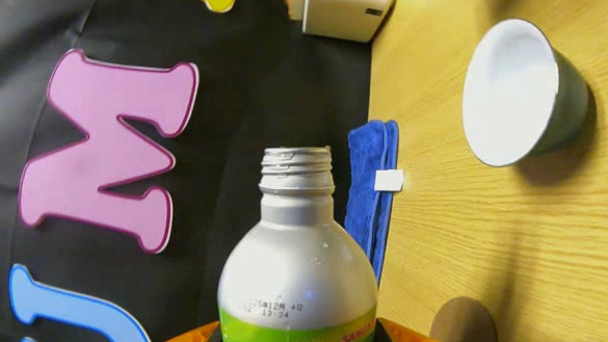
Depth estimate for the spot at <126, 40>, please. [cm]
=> Its depth is about 50.3 centimeters.
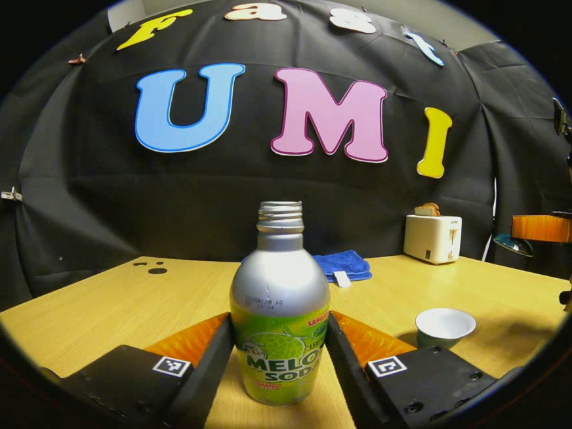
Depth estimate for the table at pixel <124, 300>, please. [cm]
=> Its depth is about 24.5 centimeters.
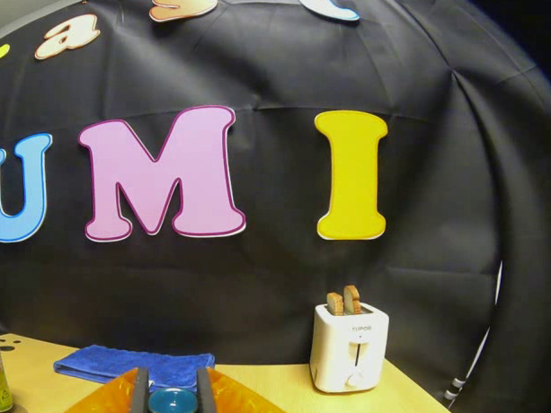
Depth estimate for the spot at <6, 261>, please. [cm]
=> Its depth is about 54.8 centimeters.
